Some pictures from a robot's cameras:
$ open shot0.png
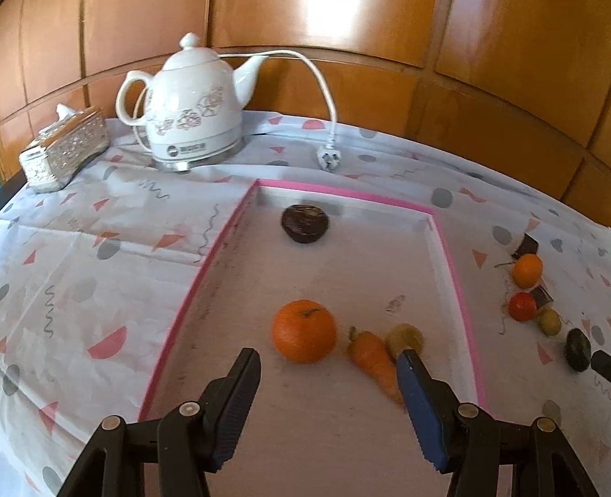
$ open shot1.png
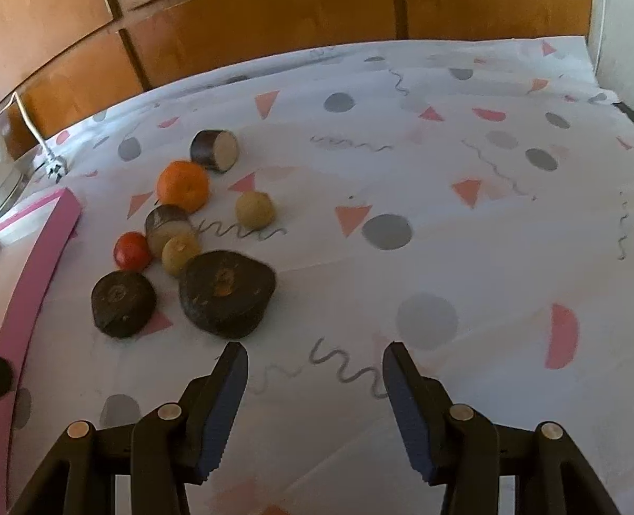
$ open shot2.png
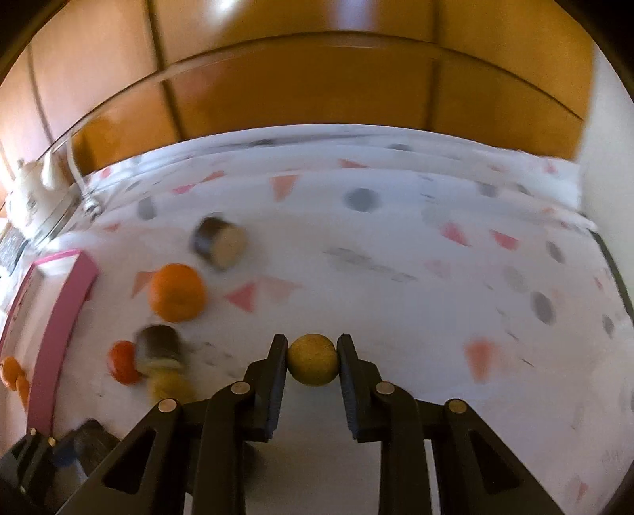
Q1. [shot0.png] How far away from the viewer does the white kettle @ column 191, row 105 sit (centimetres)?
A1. Approx. 31.0 cm

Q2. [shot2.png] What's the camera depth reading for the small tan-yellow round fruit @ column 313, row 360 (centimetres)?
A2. Approx. 10.4 cm

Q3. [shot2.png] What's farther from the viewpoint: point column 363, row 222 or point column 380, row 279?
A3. Point column 363, row 222

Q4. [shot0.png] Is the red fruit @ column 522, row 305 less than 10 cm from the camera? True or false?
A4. False

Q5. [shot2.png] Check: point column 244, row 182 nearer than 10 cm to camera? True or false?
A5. False

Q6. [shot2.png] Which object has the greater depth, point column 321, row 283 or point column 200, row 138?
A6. Point column 200, row 138

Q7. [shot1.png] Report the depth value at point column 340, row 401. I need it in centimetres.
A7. Approx. 13.1 cm

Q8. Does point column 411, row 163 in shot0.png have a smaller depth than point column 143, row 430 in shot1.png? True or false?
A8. False

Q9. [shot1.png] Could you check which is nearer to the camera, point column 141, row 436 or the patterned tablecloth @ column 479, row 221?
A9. Point column 141, row 436

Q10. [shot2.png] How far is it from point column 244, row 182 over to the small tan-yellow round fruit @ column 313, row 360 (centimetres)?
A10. Approx. 17.5 cm

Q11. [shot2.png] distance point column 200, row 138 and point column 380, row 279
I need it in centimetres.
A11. Approx. 32.8 cm

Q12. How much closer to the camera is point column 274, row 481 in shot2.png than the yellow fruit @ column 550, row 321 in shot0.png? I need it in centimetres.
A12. 10.4 cm

